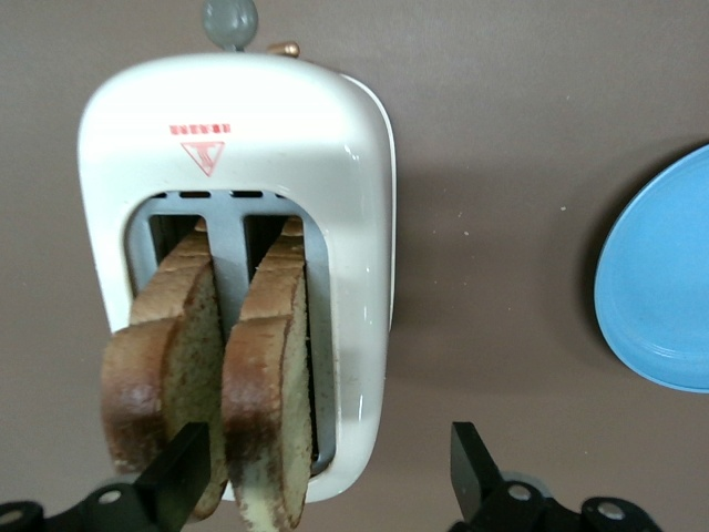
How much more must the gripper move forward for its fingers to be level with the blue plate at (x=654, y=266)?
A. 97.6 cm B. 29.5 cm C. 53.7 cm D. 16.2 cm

D

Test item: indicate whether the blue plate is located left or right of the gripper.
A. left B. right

B

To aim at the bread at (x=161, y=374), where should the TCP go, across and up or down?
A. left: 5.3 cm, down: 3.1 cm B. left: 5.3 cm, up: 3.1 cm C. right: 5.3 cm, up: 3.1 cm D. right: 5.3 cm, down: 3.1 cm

B

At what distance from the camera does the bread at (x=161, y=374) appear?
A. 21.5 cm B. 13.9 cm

B

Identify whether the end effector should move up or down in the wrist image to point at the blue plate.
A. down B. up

B

